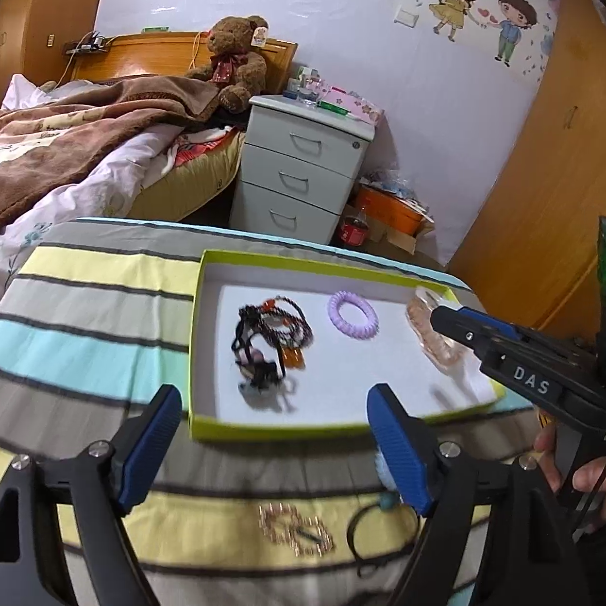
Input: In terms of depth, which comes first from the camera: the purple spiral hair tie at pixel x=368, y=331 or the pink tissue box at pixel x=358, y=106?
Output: the purple spiral hair tie
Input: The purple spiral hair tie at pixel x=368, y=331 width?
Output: ~5.4 centimetres
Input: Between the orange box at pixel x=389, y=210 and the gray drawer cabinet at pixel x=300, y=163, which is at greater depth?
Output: the orange box
